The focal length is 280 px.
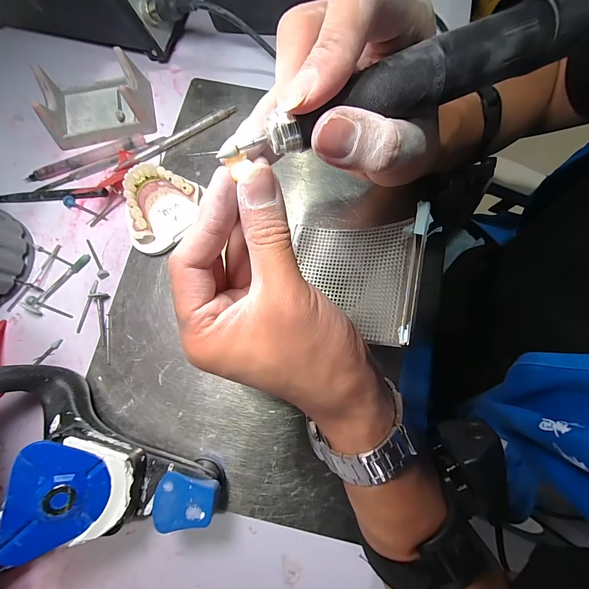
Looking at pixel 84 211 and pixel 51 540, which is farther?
pixel 84 211

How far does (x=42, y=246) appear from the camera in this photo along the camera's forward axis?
0.875 ft

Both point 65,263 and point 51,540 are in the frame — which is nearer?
point 51,540

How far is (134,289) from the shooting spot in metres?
0.259

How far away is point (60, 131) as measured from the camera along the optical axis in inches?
10.75

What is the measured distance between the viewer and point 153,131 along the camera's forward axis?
0.293m

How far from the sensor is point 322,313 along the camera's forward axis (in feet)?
0.402

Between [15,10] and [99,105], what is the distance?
131 mm

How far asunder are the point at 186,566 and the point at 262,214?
271 mm

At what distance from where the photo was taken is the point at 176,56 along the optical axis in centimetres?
31.3

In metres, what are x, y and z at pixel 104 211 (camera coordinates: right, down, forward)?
(-0.188, -0.082, 0.275)

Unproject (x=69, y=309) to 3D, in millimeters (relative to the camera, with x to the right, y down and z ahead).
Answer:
(-207, 14, 256)

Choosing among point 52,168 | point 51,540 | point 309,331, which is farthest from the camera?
point 52,168

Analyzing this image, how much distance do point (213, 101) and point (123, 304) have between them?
9.20 inches

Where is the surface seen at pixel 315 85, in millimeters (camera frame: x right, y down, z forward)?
(8, -75, 99)

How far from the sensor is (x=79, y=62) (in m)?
0.319

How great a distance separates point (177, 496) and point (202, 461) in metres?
0.034

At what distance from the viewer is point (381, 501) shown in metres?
0.147

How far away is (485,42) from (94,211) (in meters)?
0.320

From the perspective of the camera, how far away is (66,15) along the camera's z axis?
0.928ft

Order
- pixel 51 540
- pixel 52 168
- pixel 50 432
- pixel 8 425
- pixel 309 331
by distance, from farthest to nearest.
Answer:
1. pixel 52 168
2. pixel 8 425
3. pixel 50 432
4. pixel 51 540
5. pixel 309 331

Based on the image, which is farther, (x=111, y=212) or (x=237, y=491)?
(x=111, y=212)
